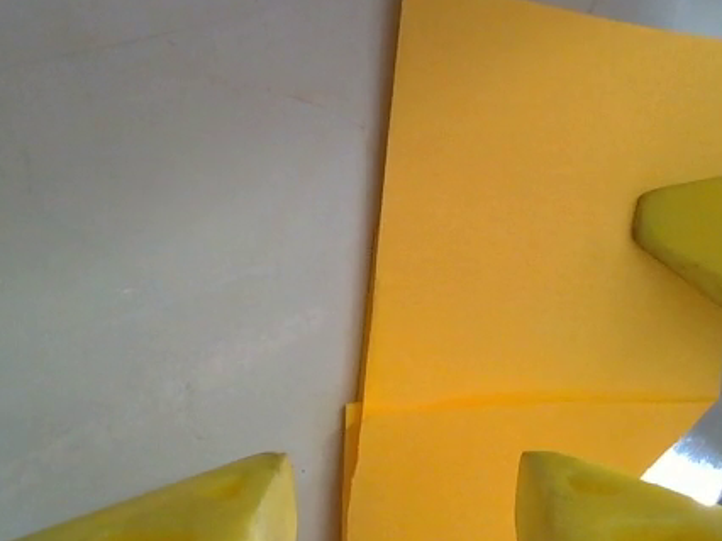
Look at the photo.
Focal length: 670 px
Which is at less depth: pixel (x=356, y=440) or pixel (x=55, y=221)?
Pixel (x=55, y=221).

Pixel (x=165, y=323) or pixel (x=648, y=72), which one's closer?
Pixel (x=165, y=323).

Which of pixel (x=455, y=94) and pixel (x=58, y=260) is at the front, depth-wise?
Pixel (x=58, y=260).

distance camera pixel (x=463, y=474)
6.8 inches.

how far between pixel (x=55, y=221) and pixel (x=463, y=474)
4.5 inches.

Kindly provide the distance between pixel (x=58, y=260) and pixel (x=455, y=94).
3.7 inches.

